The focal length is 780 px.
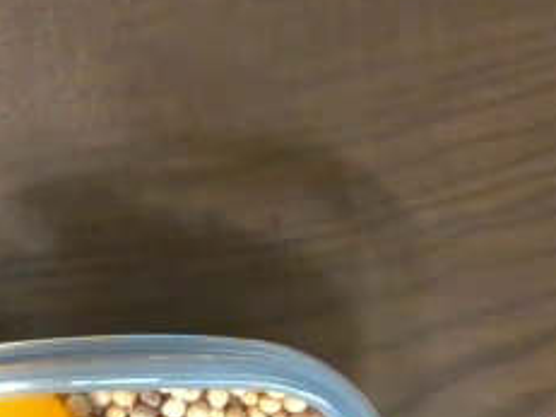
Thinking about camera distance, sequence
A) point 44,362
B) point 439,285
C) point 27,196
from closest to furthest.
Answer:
point 44,362, point 27,196, point 439,285

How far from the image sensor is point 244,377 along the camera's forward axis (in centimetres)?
19.9

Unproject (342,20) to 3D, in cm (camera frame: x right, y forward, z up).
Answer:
(2.0, 26.5, 6.1)

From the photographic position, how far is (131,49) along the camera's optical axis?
10.02 inches

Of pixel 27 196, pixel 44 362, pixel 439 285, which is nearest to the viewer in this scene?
pixel 44 362

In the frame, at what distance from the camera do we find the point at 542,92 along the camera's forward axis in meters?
0.277

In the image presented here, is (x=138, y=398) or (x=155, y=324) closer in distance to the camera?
(x=138, y=398)

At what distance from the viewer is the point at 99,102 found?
10.01 inches

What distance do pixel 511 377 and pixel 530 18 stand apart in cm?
11.9

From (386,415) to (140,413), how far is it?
10.2 cm

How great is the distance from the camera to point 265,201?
0.266 m

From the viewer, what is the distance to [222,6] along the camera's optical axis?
25.8 cm

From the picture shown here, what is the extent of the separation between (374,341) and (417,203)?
49 millimetres

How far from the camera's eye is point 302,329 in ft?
0.892

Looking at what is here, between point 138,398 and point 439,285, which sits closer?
point 138,398

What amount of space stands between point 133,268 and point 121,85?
0.061 m

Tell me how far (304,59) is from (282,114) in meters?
0.019

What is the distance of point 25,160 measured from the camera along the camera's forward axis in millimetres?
252

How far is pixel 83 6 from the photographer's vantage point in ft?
0.822

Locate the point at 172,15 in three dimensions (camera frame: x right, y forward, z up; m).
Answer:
(-0.035, 0.256, 0.063)

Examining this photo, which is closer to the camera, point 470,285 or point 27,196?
point 27,196

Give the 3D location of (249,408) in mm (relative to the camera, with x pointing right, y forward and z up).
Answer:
(-9, 221, -56)

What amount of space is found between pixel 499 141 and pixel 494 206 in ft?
0.070
